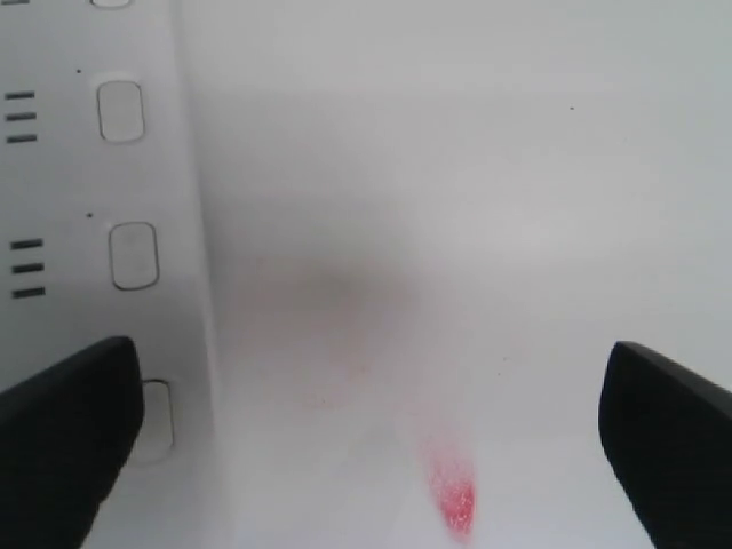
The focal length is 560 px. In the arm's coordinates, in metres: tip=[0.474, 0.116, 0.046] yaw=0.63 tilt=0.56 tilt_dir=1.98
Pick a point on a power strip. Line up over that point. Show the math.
Power strip: pixel (103, 256)
Where the gripper would land: (337, 392)
Offset right in the image ≈ -0.066 m
Offset up in the image ≈ 0.036 m
Image right, in the arm's axes = (cos(yaw), sin(yaw)) = (cos(0.63), sin(0.63)) = (0.808, 0.589)
Image up, in the arm's axes = (-sin(yaw), cos(yaw)) = (-0.589, 0.808)
Move = offset right × image right + offset up × image up = -0.066 × (0.808, 0.589) + 0.036 × (-0.589, 0.808) = (-0.075, -0.010) m
New position = tip + move = (0.474, 0.116) + (-0.075, -0.010) = (0.399, 0.106) m
Distance to move = √((-0.075)² + (-0.010)²) = 0.076 m
Lined up before moving (within 0.02 m)? 0.076 ≥ 0.02, so no
